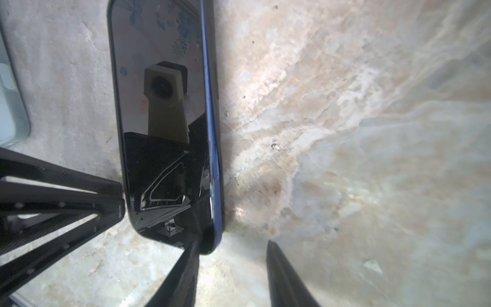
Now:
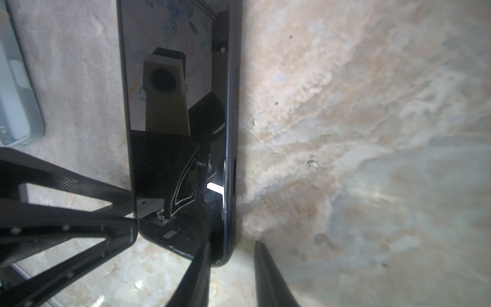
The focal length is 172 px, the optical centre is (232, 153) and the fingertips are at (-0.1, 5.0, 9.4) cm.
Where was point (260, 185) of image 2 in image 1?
[233, 168]
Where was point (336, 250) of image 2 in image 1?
[298, 221]
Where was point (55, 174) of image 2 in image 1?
[42, 167]
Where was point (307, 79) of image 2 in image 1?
[267, 76]
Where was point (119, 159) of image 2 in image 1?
[105, 154]
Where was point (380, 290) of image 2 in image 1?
[335, 252]
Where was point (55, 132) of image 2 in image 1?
[41, 132]
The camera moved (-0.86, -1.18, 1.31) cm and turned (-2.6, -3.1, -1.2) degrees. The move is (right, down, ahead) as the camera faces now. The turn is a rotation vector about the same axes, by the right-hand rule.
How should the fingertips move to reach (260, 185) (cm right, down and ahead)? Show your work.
Same point in image 1: (233, 168)
Lens distortion: small
Corrected for the turn = (233, 168) rotated by (2.6, 3.1, 1.2) degrees = (242, 160)
Shift in y = 160 − 185 = -25 px
Pixels from centre = 160 − 153 = 7 px
Depth = (focal length × move down − pixels from centre × move ahead) / shift = (172 × (-1.18) − 7 × 1.31) / (-25) = (-202.96 − 9.17) / (-25) = -212.13 / (-25) = 8.5 cm
Right of the camera = (x − centre x) × depth / focal length = (260 − 232) × 8.5 / 172 = 1.4 cm
Down from the camera = (y − centre y) × depth / focal length = (185 − 153) × 8.5 / 172 = 1.6 cm
From the fingertips = (right, down, depth) − fingertips = (1.4, 1.6, 8.5) − (-0.1, 5.0, 9.4) = (1.5, -3.4, -0.9) cm
Is that point where the fingertips would close? no
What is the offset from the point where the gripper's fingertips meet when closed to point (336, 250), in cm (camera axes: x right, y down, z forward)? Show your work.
Same point in image 1: (298, 221)
Lens distortion: small
Corrected for the turn = (298, 221) rotated by (2.6, 3.1, 1.2) degrees = (306, 215)
Shift in y = 215 − 250 = -35 px
Pixels from centre = 215 − 153 = 62 px
Depth = (focal length × move down − pixels from centre × move ahead) / shift = (172 × (-1.18) − 62 × 1.31) / (-35) = (-202.96 − 81.22) / (-35) = -284.18 / (-35) = 8.1 cm
Right of the camera ≈ 4.9 cm
Down from the camera ≈ 4.3 cm
From the fingertips = (right, down, depth) − fingertips = (4.9, 4.3, 8.1) − (-0.1, 5.0, 9.4) = (5.0, -0.7, -1.3) cm
Is that point where the fingertips would close? no
